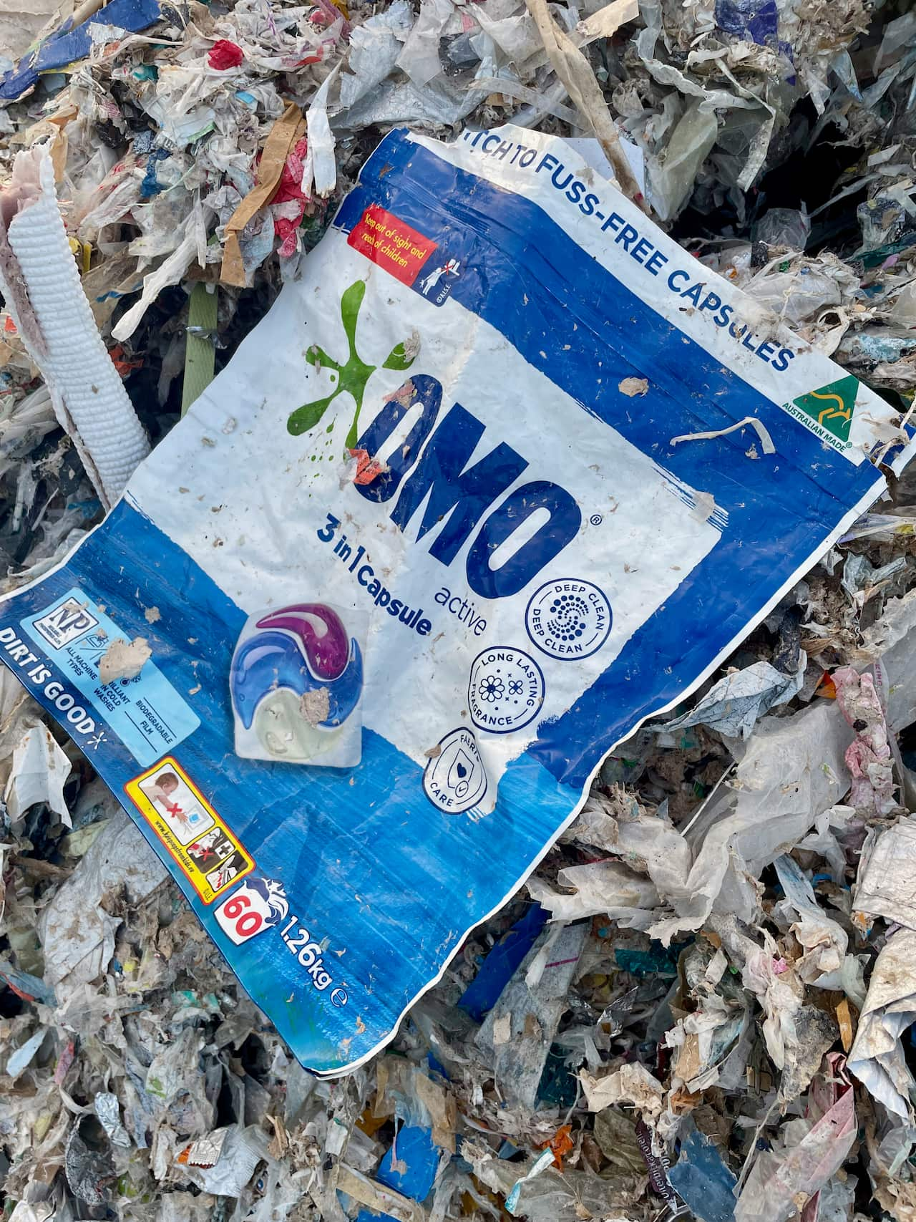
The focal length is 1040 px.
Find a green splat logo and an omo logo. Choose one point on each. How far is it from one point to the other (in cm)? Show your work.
Green splat logo: pixel (345, 371), depth ≈ 45.9 cm
Omo logo: pixel (461, 487), depth ≈ 44.1 cm
Gap in the image plane ≈ 7.4 cm
Depth gap = 45.9 - 44.1 = 1.8 cm
Total distance = sqrt(gap in the image plane^2 + depth gap^2) = sqrt(7.4^2 + 1.8^2) = 7.6 cm
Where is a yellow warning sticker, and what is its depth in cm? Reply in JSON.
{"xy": [189, 827], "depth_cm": 45.0}
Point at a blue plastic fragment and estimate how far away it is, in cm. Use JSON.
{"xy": [502, 963], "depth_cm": 46.6}
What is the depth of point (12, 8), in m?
0.570
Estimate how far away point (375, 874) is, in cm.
43.8
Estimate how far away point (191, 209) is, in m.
0.463
